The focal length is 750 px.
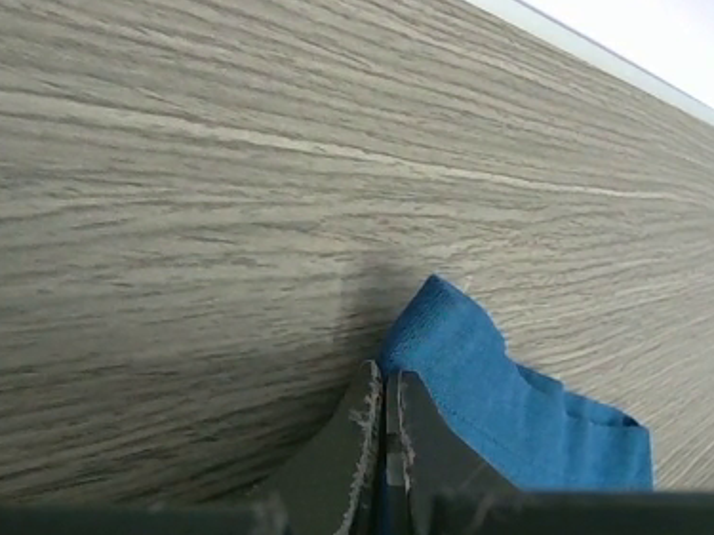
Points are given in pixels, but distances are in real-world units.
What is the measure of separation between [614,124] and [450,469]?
0.666 feet

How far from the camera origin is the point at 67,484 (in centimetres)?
10.6

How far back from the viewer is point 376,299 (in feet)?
0.519

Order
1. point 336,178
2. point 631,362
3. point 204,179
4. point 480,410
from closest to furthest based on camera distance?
point 204,179, point 336,178, point 480,410, point 631,362

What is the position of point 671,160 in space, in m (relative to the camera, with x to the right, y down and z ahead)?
(0.132, -0.045, 0.308)

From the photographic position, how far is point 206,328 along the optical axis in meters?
0.125

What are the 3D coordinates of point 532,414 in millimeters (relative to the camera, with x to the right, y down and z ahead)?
(45, 37, 187)

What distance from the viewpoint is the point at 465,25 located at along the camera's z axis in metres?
0.187

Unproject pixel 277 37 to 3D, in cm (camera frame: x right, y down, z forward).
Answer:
(-1.4, -4.2, 13.8)

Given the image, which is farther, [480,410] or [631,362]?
[631,362]

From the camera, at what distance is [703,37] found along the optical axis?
265 mm

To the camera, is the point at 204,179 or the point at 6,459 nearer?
the point at 6,459

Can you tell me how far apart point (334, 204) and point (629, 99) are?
17.0 cm

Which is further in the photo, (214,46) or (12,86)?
(214,46)

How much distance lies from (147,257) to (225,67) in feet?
0.119

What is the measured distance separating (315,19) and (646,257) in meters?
0.188

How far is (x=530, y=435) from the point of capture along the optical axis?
0.608 feet

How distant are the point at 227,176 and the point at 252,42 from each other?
25 mm

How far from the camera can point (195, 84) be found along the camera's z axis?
124mm

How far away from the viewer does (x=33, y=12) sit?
10.4cm

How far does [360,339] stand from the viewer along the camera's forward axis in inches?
6.07

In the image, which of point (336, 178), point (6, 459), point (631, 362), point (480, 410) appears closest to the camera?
point (6, 459)

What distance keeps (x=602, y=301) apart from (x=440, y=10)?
121 mm
